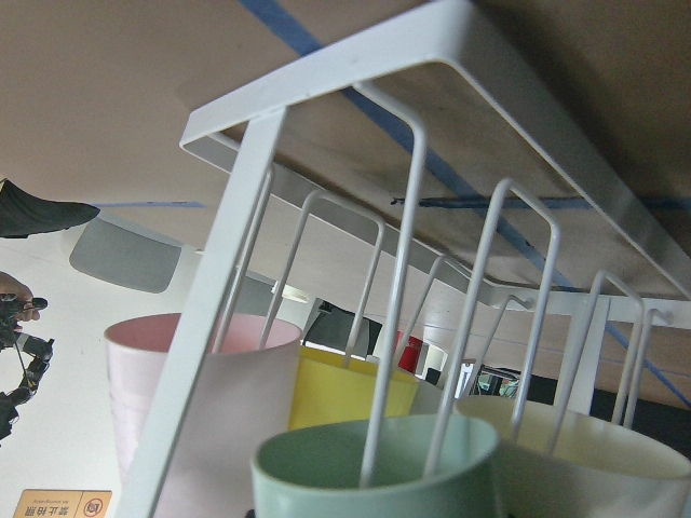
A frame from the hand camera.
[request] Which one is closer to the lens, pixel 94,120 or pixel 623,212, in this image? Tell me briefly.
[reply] Between pixel 94,120 and pixel 623,212, the one more in the foreground is pixel 623,212.
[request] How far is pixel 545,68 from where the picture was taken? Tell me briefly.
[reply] Measured from the camera, pixel 545,68 is 4.5 in away.
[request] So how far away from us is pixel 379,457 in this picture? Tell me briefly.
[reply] The z-distance from the camera to pixel 379,457 is 6.7 in.
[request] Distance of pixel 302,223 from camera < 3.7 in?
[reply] no
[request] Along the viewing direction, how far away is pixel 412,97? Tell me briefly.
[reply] The distance between the lens and pixel 412,97 is 5.6 in.
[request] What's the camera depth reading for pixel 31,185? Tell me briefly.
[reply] From the lens, pixel 31,185 is about 17.3 in away.
